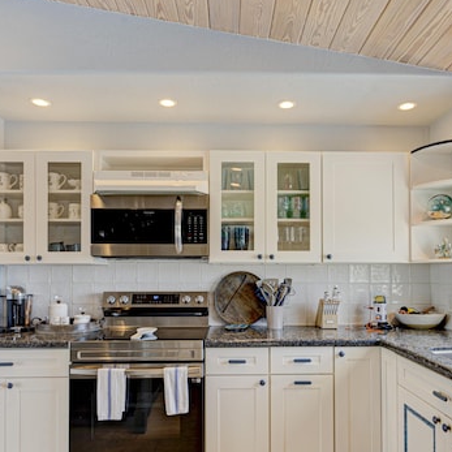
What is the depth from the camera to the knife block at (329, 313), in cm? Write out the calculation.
Opposite edges: (328, 298), (328, 329)
Real size across the line of sight: about 21.5 cm
Size in the image = 329 - 298 = 31 px
Focal length: about 410 px
Depth = focal length * real size / size in the image = 410 * 21.5 / 31 = 284.4 cm
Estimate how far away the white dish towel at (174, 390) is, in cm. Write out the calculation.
Opposite edges: (175, 365), (177, 415)
Real size across the line of sight: about 28.2 cm
Size in the image = sqrt((177 - 175)^2 + (415 - 365)^2) = 50 px
Depth = focal length * real size / size in the image = 410 * 28.2 / 50 = 231.2 cm
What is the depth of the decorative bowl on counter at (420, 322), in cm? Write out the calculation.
Opposite edges: (394, 317), (446, 317)
Real size across the line of sight: about 35.5 cm
Size in the image = 446 - 394 = 52 px
Depth = focal length * real size / size in the image = 410 * 35.5 / 52 = 279.9 cm
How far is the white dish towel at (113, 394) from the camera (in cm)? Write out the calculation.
Opposite edges: (111, 367), (111, 420)
Real size across the line of sight: about 30.3 cm
Size in the image = 420 - 367 = 53 px
Depth = focal length * real size / size in the image = 410 * 30.3 / 53 = 234.4 cm
